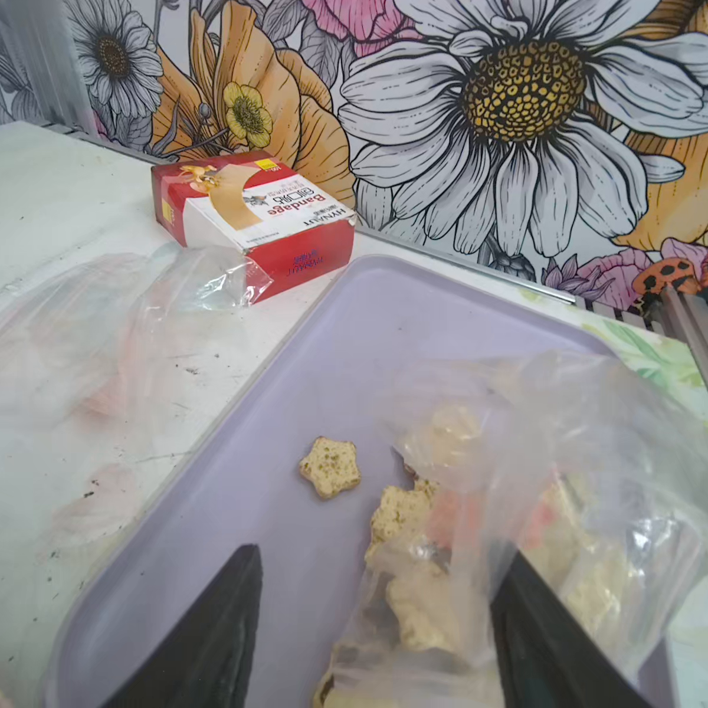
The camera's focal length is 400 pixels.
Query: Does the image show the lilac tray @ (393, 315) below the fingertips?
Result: No.
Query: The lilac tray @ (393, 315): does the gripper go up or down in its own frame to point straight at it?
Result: Move down.
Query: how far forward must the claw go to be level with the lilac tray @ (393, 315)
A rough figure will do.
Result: That'd be 22 cm.
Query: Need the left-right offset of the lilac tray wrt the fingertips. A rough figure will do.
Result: Should be 1 cm to the right.
